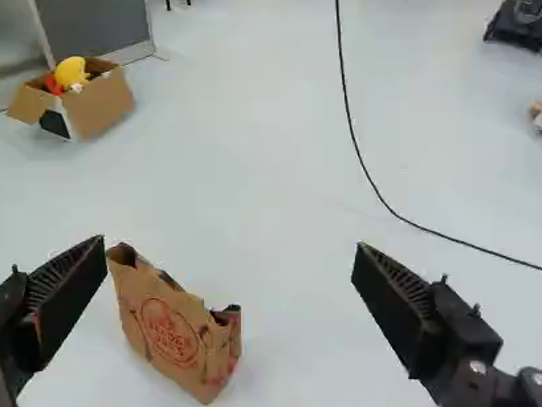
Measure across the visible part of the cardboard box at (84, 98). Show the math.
Actual span ≈ 59.4 cm
Edge pixels: (23, 121), (125, 84)
Span in pixels = √((125 - 23)² + (121 - 84)²) = 109 px
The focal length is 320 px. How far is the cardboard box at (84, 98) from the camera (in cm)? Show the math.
Distance = focal length · actual span / span in pixels = 320 · 59.4 / 109 = 174.4 cm
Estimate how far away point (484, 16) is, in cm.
405.0
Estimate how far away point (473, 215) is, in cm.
140.5
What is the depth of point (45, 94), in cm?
163.7
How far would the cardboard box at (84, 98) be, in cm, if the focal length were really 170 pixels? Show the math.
Distance = focal length · actual span / span in pixels = 170 · 59.4 / 109 = 92.6 cm
